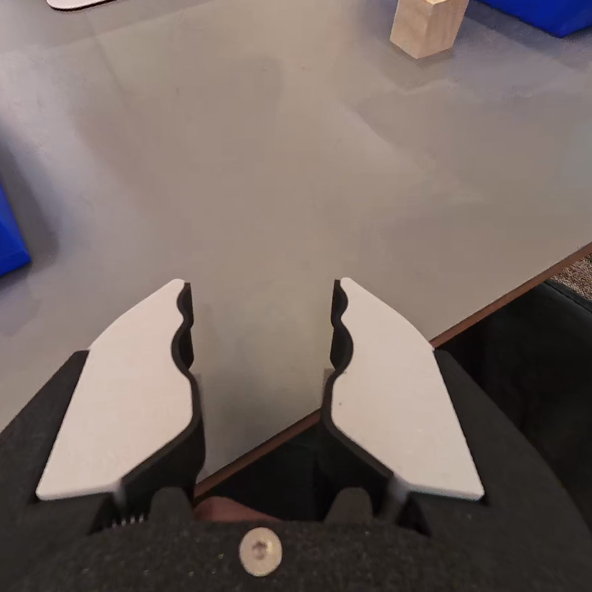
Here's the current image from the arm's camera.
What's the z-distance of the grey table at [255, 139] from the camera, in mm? about 260 mm
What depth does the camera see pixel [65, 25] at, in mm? about 351 mm
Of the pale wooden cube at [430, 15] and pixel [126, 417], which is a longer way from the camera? the pale wooden cube at [430, 15]
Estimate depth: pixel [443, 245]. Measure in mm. about 213 mm
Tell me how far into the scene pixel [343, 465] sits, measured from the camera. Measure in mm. about 71 mm
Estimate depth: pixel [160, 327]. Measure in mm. about 95 mm
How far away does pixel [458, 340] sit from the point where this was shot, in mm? about 384 mm
